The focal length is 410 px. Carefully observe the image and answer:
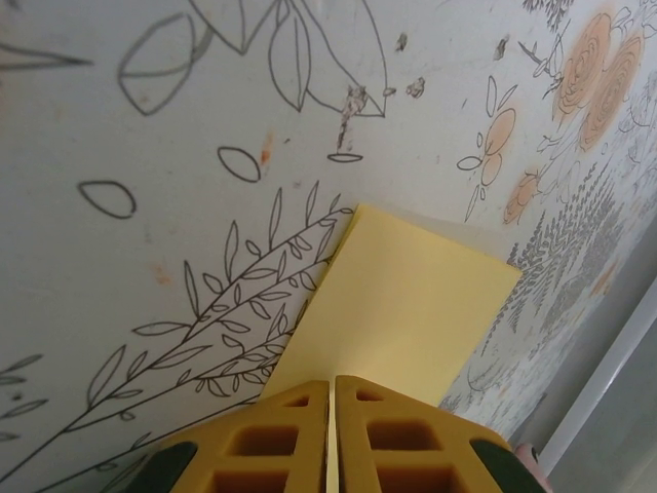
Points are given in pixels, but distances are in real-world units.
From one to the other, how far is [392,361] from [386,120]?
0.065 metres

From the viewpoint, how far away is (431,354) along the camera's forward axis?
12.1 cm

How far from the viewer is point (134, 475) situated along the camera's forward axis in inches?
2.52

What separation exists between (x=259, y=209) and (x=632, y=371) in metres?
0.757

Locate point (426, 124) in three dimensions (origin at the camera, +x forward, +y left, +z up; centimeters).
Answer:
(7.4, -1.9, 2.2)

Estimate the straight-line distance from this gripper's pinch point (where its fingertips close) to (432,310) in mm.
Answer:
35

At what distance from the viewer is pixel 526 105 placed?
9.9 cm

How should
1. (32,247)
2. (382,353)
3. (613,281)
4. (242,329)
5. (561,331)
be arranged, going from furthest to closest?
1. (613,281)
2. (561,331)
3. (382,353)
4. (242,329)
5. (32,247)

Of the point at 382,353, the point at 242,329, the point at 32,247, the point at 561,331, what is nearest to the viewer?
the point at 32,247

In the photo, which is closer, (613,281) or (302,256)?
(302,256)

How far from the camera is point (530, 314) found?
0.754ft

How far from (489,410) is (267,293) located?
0.942ft

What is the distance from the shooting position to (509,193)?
0.391ft

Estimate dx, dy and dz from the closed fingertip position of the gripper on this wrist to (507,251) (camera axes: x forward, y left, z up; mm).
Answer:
(50, -64, 33)

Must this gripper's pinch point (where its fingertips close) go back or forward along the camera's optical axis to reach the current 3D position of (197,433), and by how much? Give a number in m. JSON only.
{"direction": "back", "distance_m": 0.027}

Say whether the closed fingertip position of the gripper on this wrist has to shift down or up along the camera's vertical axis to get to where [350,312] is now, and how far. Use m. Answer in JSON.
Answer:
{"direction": "up", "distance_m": 0.021}

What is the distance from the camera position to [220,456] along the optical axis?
60 millimetres

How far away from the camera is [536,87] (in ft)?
0.323

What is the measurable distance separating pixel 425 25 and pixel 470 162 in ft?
0.128

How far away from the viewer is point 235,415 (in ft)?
0.239

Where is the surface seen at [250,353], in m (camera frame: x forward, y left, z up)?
(0.070, 0.013, -0.019)

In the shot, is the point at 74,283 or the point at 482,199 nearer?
the point at 74,283

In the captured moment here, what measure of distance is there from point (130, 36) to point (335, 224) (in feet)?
0.135

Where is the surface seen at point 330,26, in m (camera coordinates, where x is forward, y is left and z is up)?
(0.050, -0.001, 0.027)

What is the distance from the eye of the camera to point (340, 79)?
5.5cm

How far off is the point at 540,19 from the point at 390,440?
0.090m

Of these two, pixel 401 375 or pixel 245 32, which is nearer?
pixel 245 32
